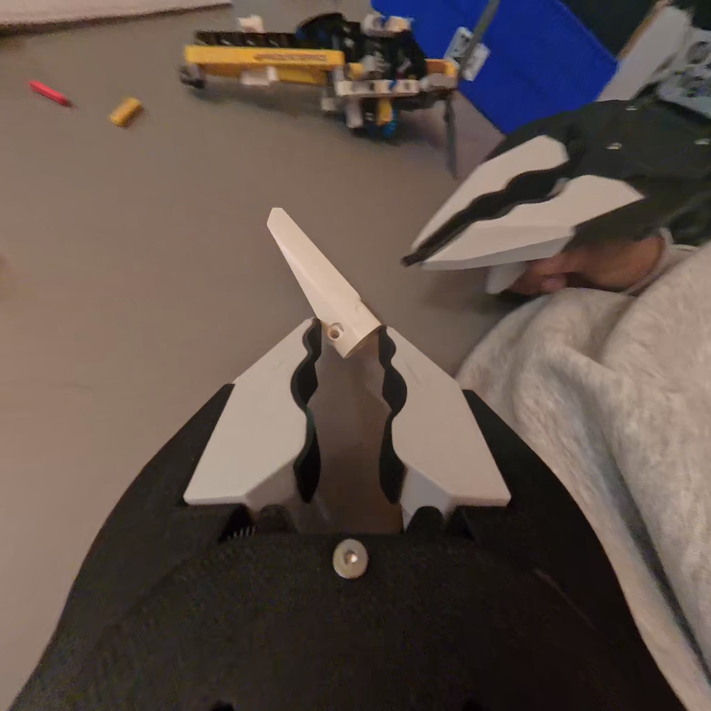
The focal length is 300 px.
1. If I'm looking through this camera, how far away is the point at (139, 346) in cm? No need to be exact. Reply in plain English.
Depth: 14 centimetres.
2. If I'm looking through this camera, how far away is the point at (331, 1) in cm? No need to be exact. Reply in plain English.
Depth: 32 centimetres.
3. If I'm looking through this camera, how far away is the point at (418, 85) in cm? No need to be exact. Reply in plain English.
Depth: 24 centimetres.
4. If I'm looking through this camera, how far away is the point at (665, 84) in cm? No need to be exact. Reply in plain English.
Depth: 16 centimetres.
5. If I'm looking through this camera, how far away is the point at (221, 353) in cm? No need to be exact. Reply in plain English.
Depth: 15 centimetres.
